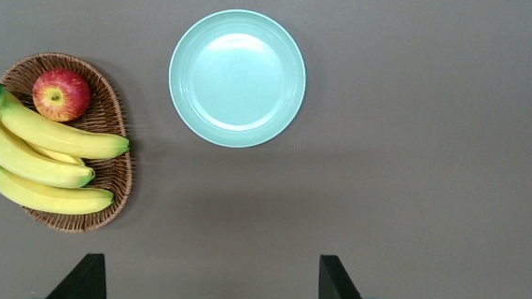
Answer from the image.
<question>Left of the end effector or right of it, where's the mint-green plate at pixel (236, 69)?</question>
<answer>Right.</answer>
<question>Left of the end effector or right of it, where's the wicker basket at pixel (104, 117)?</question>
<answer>Left.</answer>
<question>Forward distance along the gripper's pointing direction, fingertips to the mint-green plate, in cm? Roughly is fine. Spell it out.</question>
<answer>Thirty-nine centimetres.</answer>
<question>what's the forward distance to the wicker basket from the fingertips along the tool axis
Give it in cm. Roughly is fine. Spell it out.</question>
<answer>Forty centimetres.</answer>
